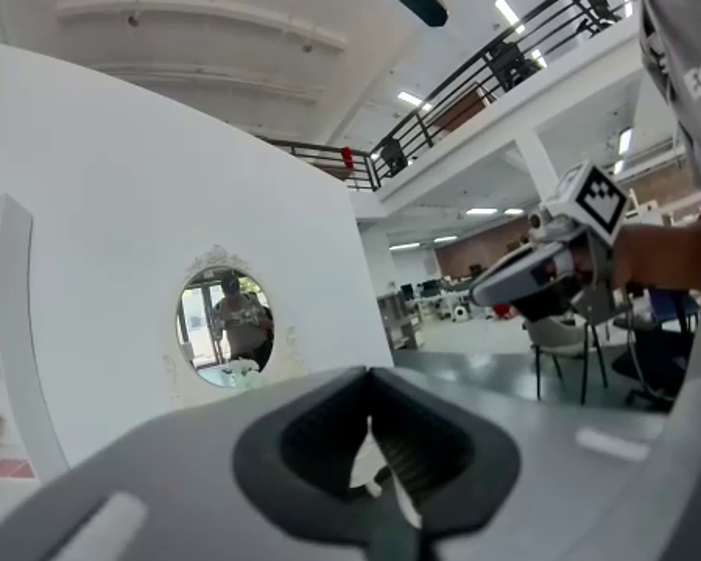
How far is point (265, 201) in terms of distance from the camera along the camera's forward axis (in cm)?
129.6

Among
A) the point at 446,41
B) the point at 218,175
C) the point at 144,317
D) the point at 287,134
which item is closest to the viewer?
the point at 144,317

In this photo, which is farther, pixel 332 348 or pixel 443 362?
pixel 443 362

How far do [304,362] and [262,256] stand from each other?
618 mm

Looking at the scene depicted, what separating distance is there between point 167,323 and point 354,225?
50.15 inches

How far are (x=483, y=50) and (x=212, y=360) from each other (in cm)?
430.9

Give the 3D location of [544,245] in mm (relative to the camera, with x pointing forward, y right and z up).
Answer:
(228, 230, 36)

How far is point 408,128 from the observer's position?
3531mm

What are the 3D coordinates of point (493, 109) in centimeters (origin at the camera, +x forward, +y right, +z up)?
(205.8, 167.9, 197.2)

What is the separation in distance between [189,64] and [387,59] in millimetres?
4029

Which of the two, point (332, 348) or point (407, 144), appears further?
point (407, 144)

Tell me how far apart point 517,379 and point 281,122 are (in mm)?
7243

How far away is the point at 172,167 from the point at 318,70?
5079 mm

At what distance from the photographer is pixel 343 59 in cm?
381.3

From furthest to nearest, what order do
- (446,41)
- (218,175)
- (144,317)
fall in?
1. (446,41)
2. (218,175)
3. (144,317)

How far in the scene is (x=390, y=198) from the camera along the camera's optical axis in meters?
3.93

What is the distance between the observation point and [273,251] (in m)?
1.27

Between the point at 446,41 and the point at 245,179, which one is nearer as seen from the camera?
the point at 245,179

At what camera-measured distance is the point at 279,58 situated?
11.665 feet

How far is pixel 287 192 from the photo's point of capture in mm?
1389

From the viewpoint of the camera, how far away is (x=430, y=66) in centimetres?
363.8

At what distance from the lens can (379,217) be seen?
13.126 ft

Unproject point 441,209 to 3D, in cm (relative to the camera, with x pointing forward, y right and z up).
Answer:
(447.1, 187.3, 143.4)
